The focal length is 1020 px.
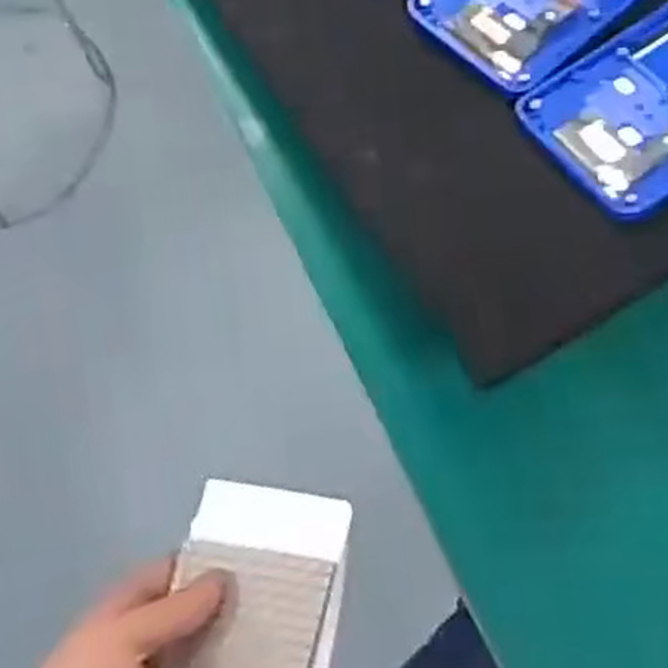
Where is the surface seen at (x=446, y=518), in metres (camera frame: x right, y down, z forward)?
(0.053, 0.084, 0.482)

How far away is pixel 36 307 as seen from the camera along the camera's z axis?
132.1 centimetres

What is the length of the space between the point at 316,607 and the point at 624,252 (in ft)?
0.679

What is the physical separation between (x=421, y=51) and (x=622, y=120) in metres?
0.104

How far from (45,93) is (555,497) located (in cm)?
117.3

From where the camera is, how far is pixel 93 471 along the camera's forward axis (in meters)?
1.268

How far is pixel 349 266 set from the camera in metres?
0.517

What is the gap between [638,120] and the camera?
17.75 inches

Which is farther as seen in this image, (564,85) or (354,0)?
(354,0)

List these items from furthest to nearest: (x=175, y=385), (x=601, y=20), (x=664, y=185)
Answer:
(x=175, y=385)
(x=601, y=20)
(x=664, y=185)

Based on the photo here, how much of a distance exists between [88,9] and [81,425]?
0.591 metres

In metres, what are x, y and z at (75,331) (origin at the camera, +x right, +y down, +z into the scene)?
(-0.320, -0.006, 1.308)

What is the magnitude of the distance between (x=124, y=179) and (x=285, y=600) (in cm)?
99.5

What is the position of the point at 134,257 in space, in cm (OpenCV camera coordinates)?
(-25.2, -10.0, 132.2)

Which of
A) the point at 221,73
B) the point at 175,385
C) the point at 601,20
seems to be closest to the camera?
the point at 601,20

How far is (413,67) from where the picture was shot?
0.485 m

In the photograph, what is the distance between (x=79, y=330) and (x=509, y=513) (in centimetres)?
92.6

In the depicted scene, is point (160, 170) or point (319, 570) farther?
point (160, 170)

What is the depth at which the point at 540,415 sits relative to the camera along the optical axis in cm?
47.2

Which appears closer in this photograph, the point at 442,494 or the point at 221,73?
the point at 442,494

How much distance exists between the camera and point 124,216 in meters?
1.352

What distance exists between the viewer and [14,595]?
122.4 cm

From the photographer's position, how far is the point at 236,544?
0.494m
